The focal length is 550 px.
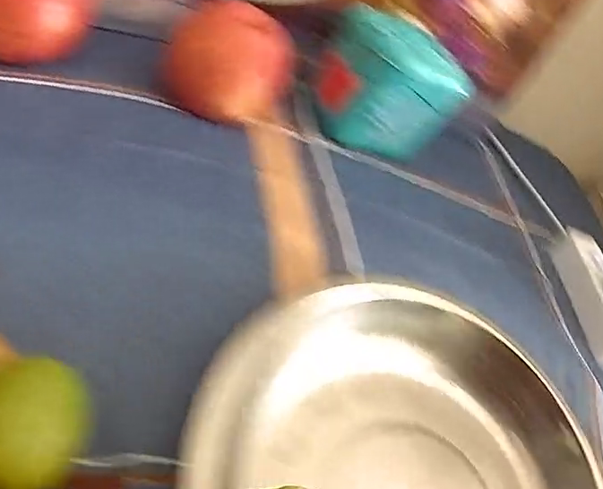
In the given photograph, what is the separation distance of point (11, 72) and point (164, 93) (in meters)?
0.10

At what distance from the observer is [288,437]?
0.22 meters

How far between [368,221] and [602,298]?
218 millimetres

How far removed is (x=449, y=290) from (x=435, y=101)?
13.6cm

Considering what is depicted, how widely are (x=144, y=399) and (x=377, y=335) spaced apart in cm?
11.9

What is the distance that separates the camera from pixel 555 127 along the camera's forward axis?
0.59 metres

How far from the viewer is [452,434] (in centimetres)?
26.7

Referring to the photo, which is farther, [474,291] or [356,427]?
[474,291]

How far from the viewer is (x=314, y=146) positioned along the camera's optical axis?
36.6cm

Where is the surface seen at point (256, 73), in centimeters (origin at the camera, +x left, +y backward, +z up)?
(2.5, -31.4, 10.2)

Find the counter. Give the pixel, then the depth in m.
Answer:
[56, 199], 0.243 m

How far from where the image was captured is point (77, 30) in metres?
0.30

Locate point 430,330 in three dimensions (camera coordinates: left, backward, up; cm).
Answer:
(-6.7, -27.7, -4.2)

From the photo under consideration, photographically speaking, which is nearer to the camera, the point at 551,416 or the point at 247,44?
the point at 551,416

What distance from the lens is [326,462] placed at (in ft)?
0.74

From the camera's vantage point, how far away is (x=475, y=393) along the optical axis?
28.4 cm

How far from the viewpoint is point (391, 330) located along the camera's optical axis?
10.61 inches

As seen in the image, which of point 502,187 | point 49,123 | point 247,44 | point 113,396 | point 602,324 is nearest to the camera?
point 113,396
